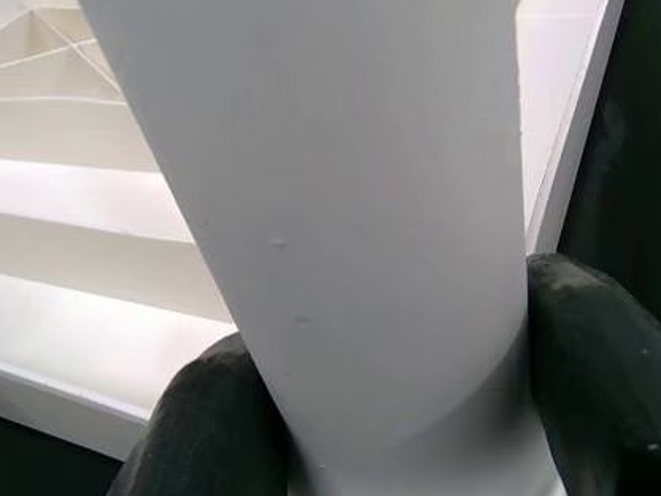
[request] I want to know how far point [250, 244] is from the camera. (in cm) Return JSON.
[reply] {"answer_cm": 6.3}
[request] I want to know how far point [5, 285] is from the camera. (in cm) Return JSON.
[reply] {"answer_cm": 20.9}
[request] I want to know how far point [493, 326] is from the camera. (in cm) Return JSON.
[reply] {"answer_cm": 6.9}
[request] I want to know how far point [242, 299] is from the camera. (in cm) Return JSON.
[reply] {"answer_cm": 6.7}
